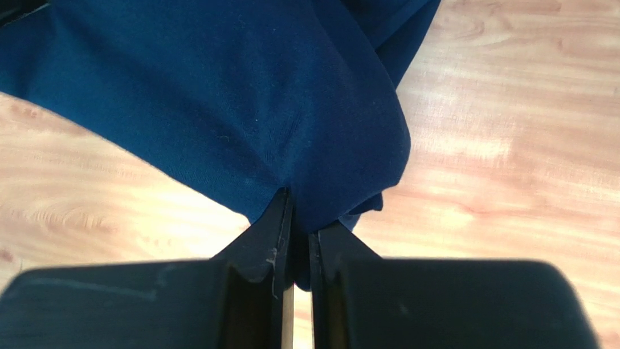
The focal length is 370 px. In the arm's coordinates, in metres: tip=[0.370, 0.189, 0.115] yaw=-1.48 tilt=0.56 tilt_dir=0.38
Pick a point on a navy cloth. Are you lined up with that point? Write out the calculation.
Navy cloth: at (223, 59)
Where the gripper would land: (331, 131)
Offset right in the picture ≈ -0.033 m
Offset up in the picture ≈ 0.055 m
Picture right, in the arm's axes = (cos(yaw), sin(yaw)) = (cos(-1.48), sin(-1.48)) = (0.091, -0.996)
Picture up, in the arm's axes = (-sin(yaw), cos(yaw)) = (0.996, 0.091)
Move = offset right × picture right + offset up × picture up = -0.033 × (0.091, -0.996) + 0.055 × (0.996, 0.091) = (0.052, 0.038) m
Goal = tip + move = (0.370, 0.189) + (0.052, 0.038) = (0.422, 0.227) m
Distance to move = √(0.052² + 0.038²) = 0.064 m
Lined up (within 0.02 m)? 0.064 ≥ 0.02, so no
